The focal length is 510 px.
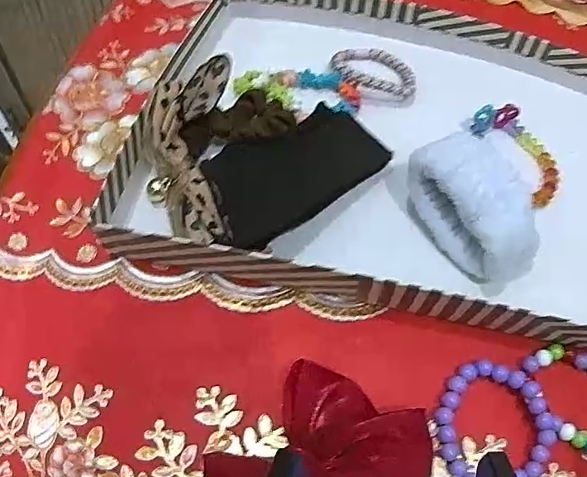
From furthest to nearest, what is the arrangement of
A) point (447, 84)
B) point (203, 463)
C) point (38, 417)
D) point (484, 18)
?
point (484, 18) → point (447, 84) → point (38, 417) → point (203, 463)

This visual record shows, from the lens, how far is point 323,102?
30.5 cm

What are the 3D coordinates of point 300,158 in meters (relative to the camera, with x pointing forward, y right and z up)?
(0.267, 0.003, 0.042)

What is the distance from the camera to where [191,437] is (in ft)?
0.77

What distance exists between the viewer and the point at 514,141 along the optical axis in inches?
12.66

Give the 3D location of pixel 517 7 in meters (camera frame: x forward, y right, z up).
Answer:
(0.415, 0.194, 0.229)

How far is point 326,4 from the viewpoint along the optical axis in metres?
0.36

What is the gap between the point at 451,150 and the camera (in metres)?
0.26

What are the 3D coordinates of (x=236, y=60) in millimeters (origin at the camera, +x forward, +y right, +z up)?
(360, -45, 132)

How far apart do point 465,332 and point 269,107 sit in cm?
18.0

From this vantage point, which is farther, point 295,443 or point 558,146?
point 558,146

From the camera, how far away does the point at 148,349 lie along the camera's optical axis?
25.8 centimetres

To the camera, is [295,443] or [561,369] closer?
[295,443]

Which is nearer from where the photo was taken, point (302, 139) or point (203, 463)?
point (203, 463)

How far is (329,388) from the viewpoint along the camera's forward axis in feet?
0.73

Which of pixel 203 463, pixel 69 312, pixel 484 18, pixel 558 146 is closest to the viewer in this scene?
pixel 203 463

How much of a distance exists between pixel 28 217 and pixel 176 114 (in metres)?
0.11

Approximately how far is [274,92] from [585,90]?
23.9cm

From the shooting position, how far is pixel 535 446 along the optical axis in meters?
0.22

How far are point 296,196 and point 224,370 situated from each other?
0.312 ft

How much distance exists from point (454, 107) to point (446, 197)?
0.328 feet

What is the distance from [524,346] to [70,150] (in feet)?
1.02

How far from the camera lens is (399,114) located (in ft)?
1.09
